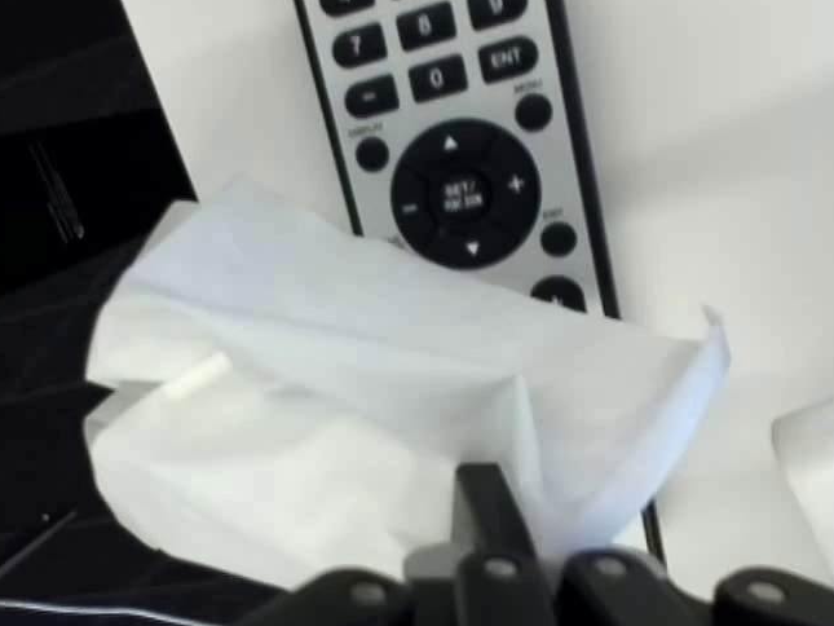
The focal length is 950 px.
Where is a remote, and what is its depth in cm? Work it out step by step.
Pixel: (433, 26)
Edge pixels: (335, 155), (580, 111)
Size in pixels = √((580 - 335)² + (155 - 111)²) = 249 px
Physical size ≈ 5.0 cm
Distance = focal length · physical size / size in pixels = 950 · 5.0 / 249 = 19.1 cm
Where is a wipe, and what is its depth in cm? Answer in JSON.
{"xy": [318, 462], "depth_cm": 18.0}
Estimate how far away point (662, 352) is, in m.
0.168
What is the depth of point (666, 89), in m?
0.196
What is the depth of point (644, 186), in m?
0.204
